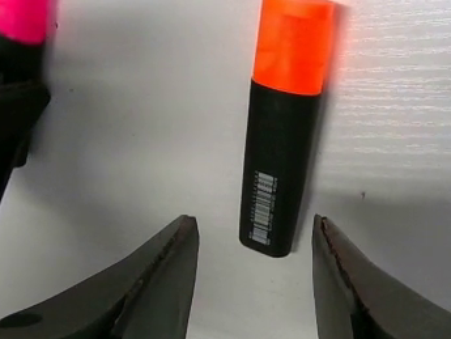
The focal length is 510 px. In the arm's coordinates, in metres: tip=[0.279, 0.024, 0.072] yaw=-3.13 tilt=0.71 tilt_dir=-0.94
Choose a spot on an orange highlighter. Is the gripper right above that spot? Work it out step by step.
Orange highlighter: pixel (297, 24)
Where the gripper would land: (330, 167)
Gap right in the image ≈ -0.009 m
Gap up in the image ≈ 0.055 m
Image right, in the arm's axes = (cos(yaw), sin(yaw)) = (cos(-3.13), sin(-3.13)) = (-1.000, -0.012)
Image up, in the arm's axes = (-sin(yaw), cos(yaw)) = (0.012, -1.000)
Move = gap right · image right + gap up · image up = -0.009 · (-1.000, -0.012) + 0.055 · (0.012, -1.000) = (0.010, -0.055) m
Goal = tip + move = (0.279, 0.024) + (0.010, -0.055) = (0.289, -0.031) m
Length of the move = √(0.010² + (-0.055)²) = 0.056 m
Lined up (within 0.02 m)? 0.056 ≥ 0.02, so no
